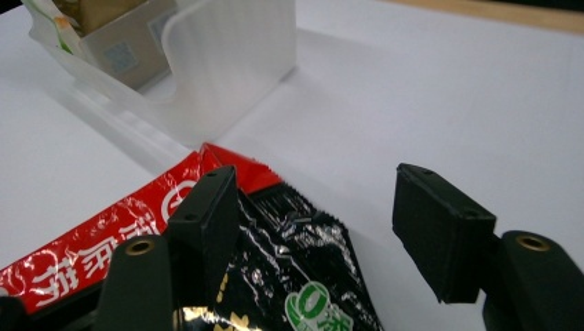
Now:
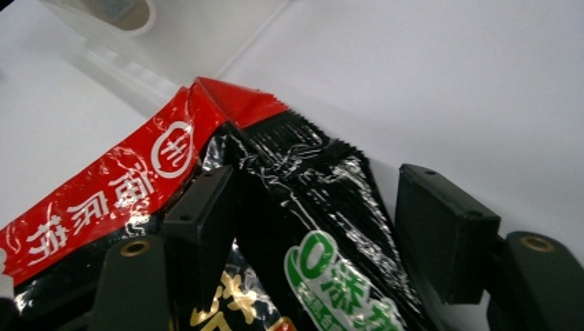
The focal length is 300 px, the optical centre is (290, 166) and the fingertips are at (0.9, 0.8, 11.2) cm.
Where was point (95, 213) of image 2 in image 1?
[108, 257]
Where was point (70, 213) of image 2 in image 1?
[81, 256]
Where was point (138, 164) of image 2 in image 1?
[148, 215]
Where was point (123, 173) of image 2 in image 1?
[133, 221]
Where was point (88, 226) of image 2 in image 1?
[102, 270]
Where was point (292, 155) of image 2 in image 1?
[288, 221]
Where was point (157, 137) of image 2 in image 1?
[167, 192]
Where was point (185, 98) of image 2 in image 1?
[197, 162]
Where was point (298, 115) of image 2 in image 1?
[290, 187]
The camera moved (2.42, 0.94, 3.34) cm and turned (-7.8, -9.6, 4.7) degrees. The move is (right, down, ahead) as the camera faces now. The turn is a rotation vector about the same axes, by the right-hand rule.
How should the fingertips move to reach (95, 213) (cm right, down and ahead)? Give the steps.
Match in image 1: (108, 257)
Lens distortion: small
Corrected for the turn = (108, 257) rotated by (7.8, 9.6, -4.7) degrees = (181, 220)
Disparity in x = 181 - 95 = 86 px
Pixels from centre = 181 - 290 = -109 px
Depth = (focal length · move right - pixels from centre · move ahead) / disparity = (300 · 2.42 - (-109) · 3.34) / 86 = (726 - (-364.06)) / 86 = 1090.06 / 86 = 12.7 cm
Right of the camera = (x - centre x) · depth / focal length = (95 - 290) · 12.7 / 300 = -8.3 cm
Down from the camera = (y - centre y) · depth / focal length = (213 - 166) · 12.7 / 300 = 2.0 cm
Offset = (right, down, depth) - fingertips = (-8.3, 2.0, 12.7) - (0.9, 0.8, 11.2) = (-9.2, 1.2, 1.5) cm
Would the fingertips close on that exact spot? no
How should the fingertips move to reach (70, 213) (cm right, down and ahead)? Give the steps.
Match in image 1: (81, 256)
Lens distortion: small
Corrected for the turn = (81, 256) rotated by (7.8, 9.6, -4.7) degrees = (159, 220)
Disparity in x = 159 - 70 = 89 px
Pixels from centre = 159 - 290 = -131 px
Depth = (focal length · move right - pixels from centre · move ahead) / disparity = (300 · 2.42 - (-131) · 3.34) / 89 = (726 - (-437.54)) / 89 = 1163.54 / 89 = 13.1 cm
Right of the camera = (x - centre x) · depth / focal length = (70 - 290) · 13.1 / 300 = -9.6 cm
Down from the camera = (y - centre y) · depth / focal length = (213 - 166) · 13.1 / 300 = 2.1 cm
Offset = (right, down, depth) - fingertips = (-9.6, 2.1, 13.1) - (0.9, 0.8, 11.2) = (-10.5, 1.3, 1.9) cm
Would the fingertips close on that exact spot? no
